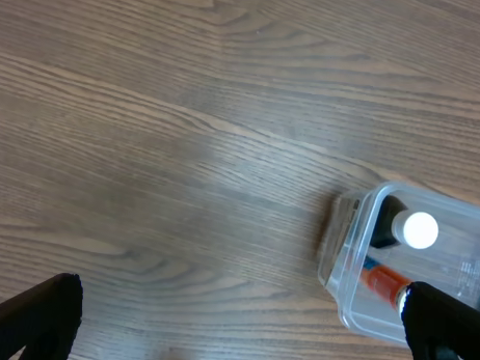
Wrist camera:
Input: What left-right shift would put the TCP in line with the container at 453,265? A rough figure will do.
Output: 25 cm to the right.
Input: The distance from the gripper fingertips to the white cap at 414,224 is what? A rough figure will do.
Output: Estimated at 22 cm.
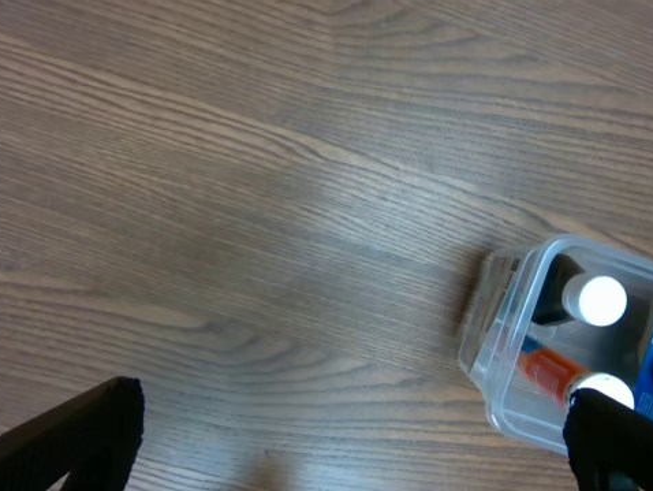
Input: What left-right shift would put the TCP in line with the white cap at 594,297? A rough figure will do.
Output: 14 cm to the right.
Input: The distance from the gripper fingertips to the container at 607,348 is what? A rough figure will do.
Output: Estimated at 37 cm.
